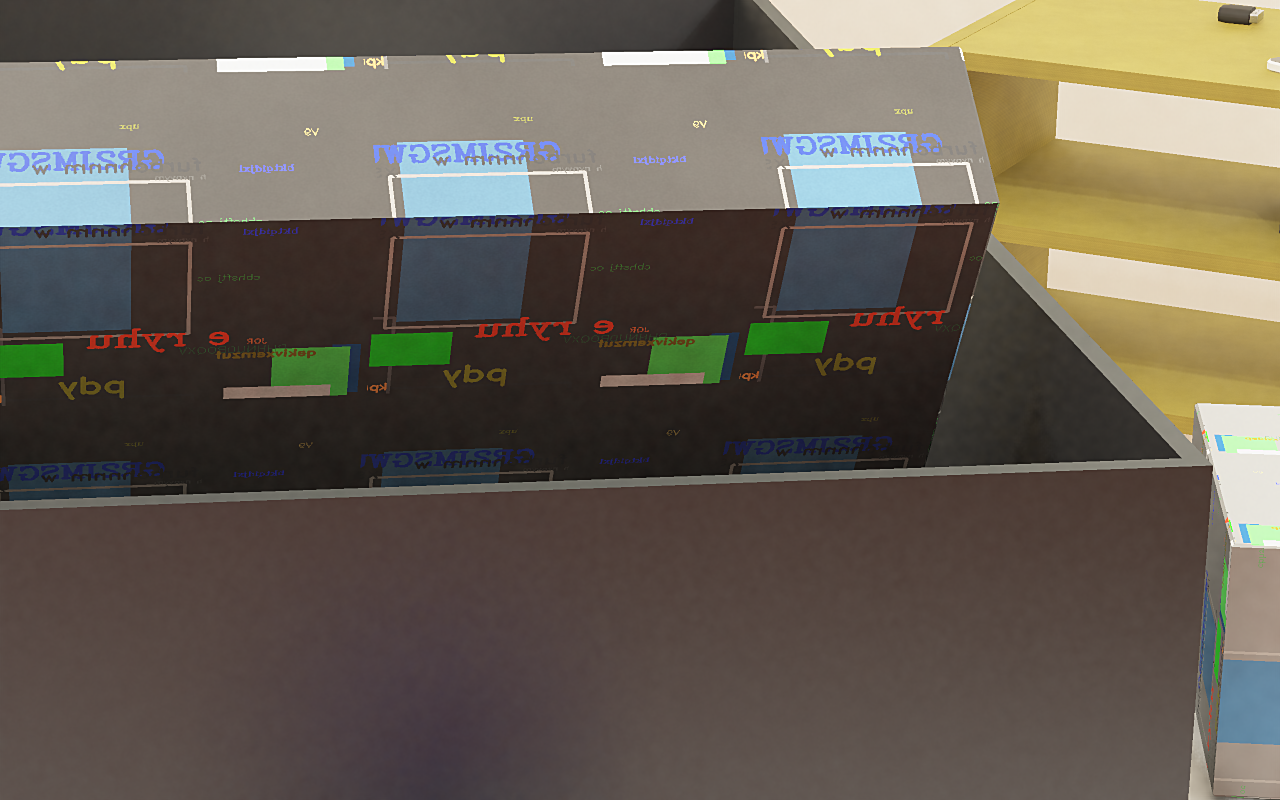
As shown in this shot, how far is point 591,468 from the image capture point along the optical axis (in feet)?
3.430

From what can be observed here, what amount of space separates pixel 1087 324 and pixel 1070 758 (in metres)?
2.186

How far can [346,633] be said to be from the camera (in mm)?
890

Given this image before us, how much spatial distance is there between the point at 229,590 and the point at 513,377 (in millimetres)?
150

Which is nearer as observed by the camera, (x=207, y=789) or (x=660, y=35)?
(x=207, y=789)

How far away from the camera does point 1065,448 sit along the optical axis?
102.3 centimetres

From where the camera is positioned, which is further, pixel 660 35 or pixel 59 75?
pixel 660 35

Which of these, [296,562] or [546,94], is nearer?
[296,562]

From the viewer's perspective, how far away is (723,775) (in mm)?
919

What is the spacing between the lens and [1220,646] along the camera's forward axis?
1.010 meters

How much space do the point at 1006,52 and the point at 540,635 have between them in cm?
201.7

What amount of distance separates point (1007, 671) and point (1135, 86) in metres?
1.933

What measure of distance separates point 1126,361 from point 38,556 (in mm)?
2200

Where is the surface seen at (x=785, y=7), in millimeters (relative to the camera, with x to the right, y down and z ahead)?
(156, -421, 3925)

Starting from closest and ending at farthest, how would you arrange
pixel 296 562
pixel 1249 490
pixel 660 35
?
pixel 296 562 → pixel 1249 490 → pixel 660 35

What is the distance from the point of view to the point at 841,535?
35.60 inches

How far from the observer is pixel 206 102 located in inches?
38.02

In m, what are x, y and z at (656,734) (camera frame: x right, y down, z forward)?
(0.004, 0.084, 0.913)

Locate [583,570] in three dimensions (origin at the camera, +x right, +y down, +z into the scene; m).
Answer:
(-0.014, 0.042, 0.896)

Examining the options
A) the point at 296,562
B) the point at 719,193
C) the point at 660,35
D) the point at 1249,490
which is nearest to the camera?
the point at 296,562

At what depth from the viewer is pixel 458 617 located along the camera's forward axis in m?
0.894

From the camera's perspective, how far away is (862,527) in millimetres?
905

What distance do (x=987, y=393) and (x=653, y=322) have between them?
149 mm
